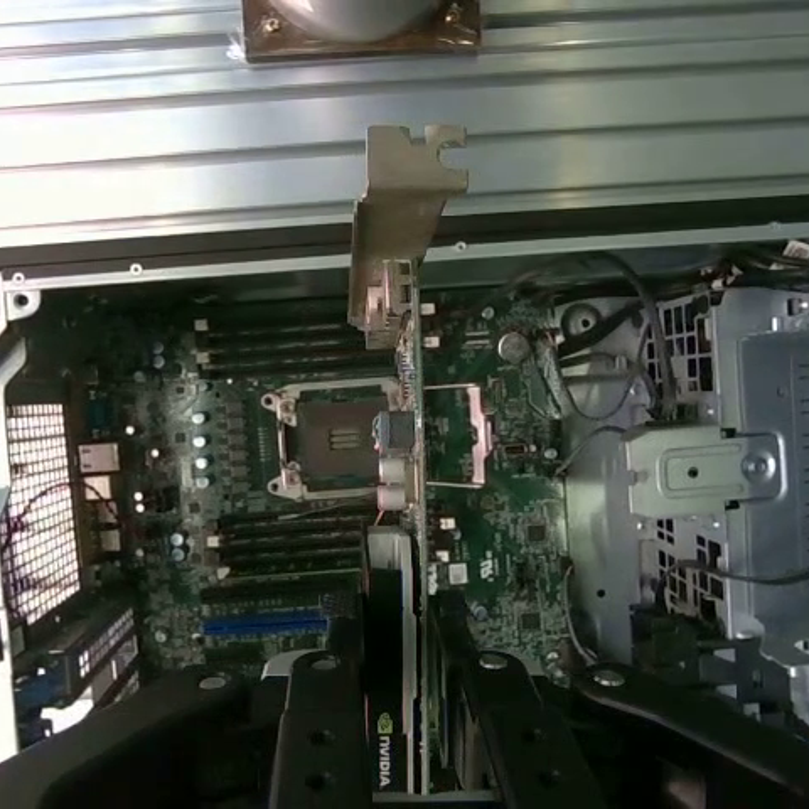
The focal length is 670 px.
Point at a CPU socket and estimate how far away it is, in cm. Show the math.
Location: (329, 459)
Opposite edges: (330, 381), (339, 498)
Size in the image = sqrt((339 - 330)**2 + (498 - 381)**2) = 117 px
Real size ~ 7.7 cm
Depth = focal length * real size / size in the image = 670 * 7.7 / 117 = 44.1 cm
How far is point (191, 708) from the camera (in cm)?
9.2
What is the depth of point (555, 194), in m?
0.452
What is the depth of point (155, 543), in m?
0.431
